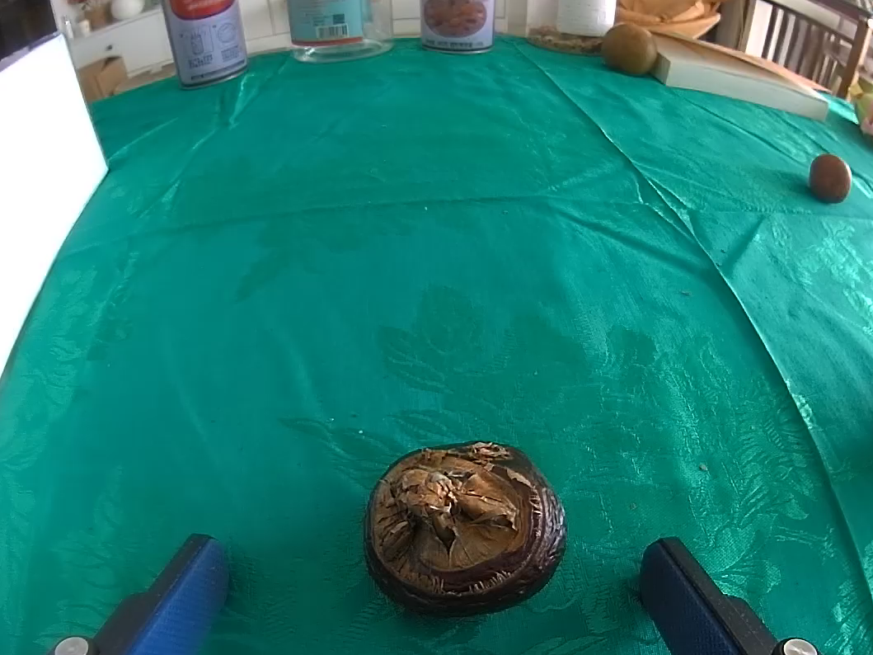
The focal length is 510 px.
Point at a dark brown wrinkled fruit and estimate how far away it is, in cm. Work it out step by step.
Location: (463, 525)
Edge pixels: (365, 542), (564, 516)
Size in the image = √((564 - 365)² + (542 - 516)²) = 201 px
True size ≈ 4.0 cm
Depth = focal length · true size / size in the image = 510 · 4.0 / 201 = 10.1 cm
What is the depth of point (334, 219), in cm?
19.5
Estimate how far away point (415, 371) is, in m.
0.147
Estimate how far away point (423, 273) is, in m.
0.173
